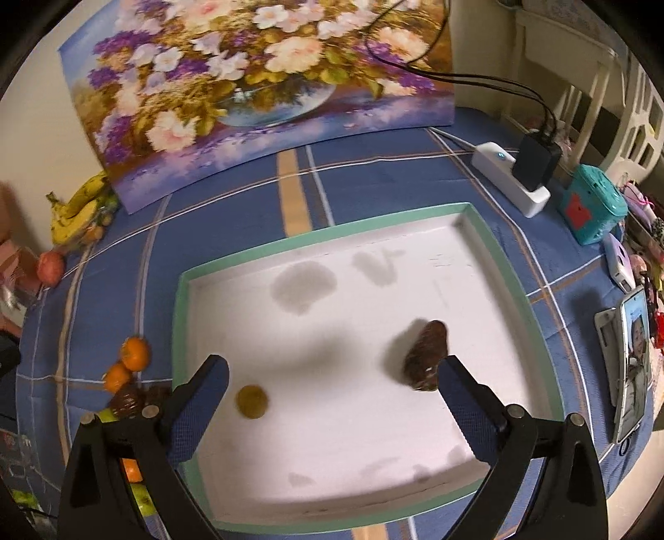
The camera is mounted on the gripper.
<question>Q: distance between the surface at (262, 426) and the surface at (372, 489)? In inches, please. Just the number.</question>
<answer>3.9</answer>
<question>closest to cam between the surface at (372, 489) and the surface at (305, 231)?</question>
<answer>surface at (372, 489)</answer>
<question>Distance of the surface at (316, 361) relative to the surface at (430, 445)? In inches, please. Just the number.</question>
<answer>4.4</answer>
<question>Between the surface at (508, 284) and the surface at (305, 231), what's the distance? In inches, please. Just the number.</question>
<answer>7.7</answer>
